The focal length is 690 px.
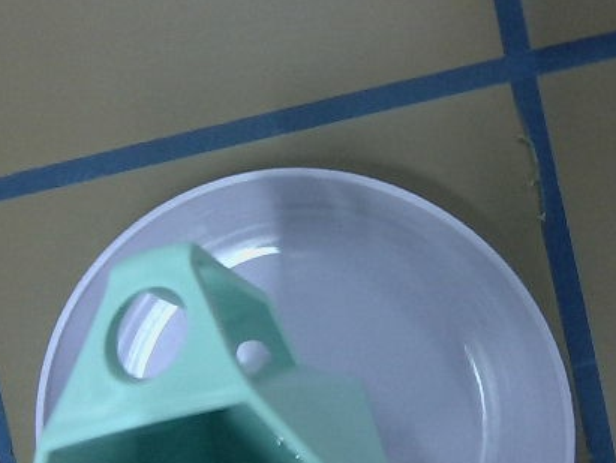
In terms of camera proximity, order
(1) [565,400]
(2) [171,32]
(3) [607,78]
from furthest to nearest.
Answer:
(2) [171,32] > (3) [607,78] > (1) [565,400]

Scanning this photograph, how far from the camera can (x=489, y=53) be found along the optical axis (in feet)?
0.888

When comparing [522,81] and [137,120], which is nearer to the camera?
[522,81]

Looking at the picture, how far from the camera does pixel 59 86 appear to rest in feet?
0.965

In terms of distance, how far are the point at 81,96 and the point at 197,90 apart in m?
0.048

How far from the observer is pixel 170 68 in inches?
11.34

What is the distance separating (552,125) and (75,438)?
0.674ft

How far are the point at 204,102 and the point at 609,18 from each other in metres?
0.159

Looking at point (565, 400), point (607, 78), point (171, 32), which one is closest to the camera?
point (565, 400)

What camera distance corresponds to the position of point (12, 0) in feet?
0.977

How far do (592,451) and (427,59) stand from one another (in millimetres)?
166

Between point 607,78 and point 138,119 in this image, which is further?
point 138,119

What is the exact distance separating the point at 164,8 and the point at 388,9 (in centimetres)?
9.0

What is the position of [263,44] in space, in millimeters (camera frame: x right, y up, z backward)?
(-18, 74, -283)

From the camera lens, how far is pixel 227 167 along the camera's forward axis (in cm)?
28.4

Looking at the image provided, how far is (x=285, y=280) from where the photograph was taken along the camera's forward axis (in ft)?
0.899

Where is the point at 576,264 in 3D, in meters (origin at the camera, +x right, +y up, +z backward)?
(0.103, -0.013, -0.264)

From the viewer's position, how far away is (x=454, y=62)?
10.72 inches

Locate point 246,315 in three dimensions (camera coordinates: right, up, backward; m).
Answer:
(-0.023, -0.031, -0.259)

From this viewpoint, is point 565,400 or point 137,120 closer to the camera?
point 565,400

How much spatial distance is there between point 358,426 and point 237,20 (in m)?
0.174

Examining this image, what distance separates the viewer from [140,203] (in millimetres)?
289

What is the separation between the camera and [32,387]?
294 mm
